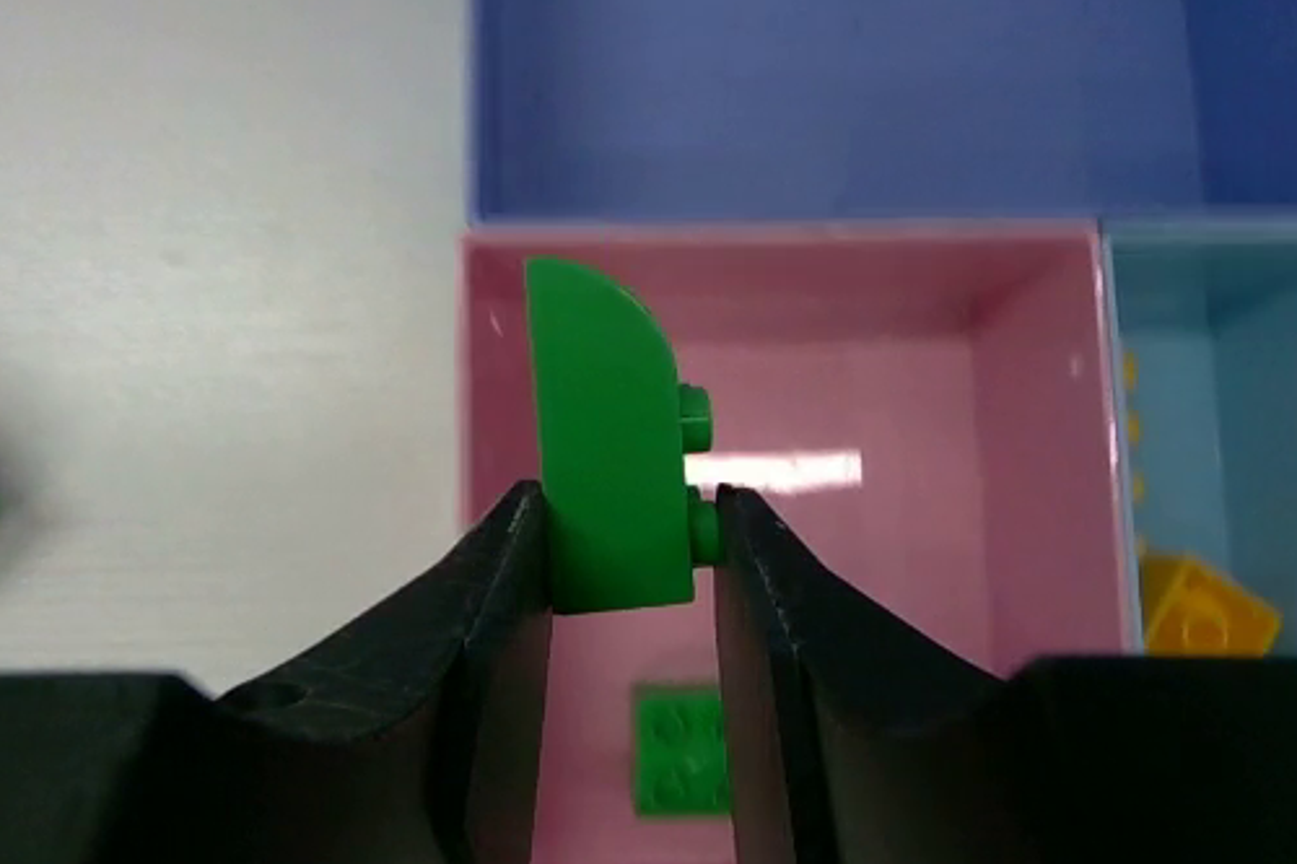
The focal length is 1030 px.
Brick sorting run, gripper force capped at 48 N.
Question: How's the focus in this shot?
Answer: Held piece fairly sharp, background soft

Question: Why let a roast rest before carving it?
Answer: Resting helps the meat hold on to its juices when it's cut.

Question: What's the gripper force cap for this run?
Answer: The gripper force is capped at 48 N.

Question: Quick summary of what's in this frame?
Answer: A black two-finger gripper holds a toy building brick over a pink bin, with blue and teal bins alongside on a pale surface.

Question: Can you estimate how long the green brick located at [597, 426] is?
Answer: around 4.3 centimeters

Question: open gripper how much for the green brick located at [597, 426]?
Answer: around 2.3 centimeters

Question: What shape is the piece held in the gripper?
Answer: Blocky with one rounded corner and studs

